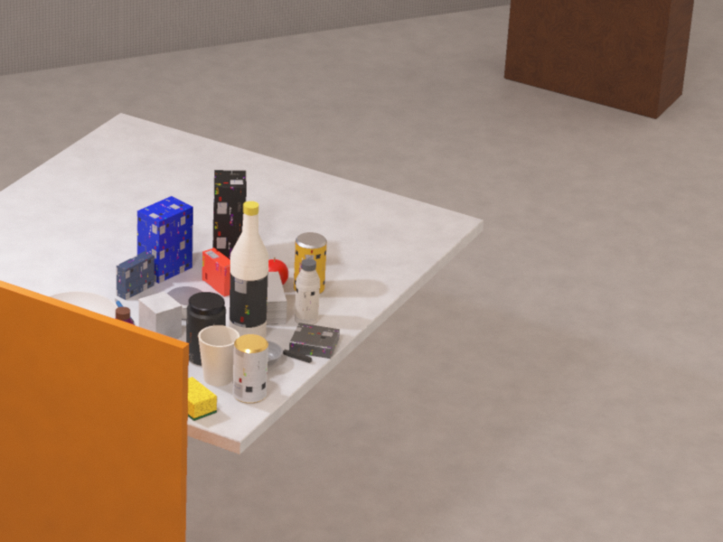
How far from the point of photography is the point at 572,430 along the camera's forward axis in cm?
601.0

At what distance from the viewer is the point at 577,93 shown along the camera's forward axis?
7705mm

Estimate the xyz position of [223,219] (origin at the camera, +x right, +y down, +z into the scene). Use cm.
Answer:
(-28.9, -10.9, 499.4)

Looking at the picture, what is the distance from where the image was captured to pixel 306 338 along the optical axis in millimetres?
4790

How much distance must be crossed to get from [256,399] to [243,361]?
0.294 feet

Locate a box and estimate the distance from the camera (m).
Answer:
[135, 275], 4.928 m

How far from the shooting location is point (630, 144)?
743.9 cm

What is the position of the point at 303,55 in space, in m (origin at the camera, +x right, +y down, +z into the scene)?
(-0.194, -0.716, 7.899)

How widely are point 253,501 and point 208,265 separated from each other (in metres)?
0.89

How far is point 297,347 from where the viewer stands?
188.07 inches

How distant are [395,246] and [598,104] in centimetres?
263.2

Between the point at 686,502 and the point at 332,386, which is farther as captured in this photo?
the point at 332,386

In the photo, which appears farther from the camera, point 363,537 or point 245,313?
point 363,537

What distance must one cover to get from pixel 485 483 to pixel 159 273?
3.916ft

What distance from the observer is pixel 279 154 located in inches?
286.02

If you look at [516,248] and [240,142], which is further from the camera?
[240,142]

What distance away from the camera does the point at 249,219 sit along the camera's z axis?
15.384ft

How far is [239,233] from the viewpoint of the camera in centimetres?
501.3
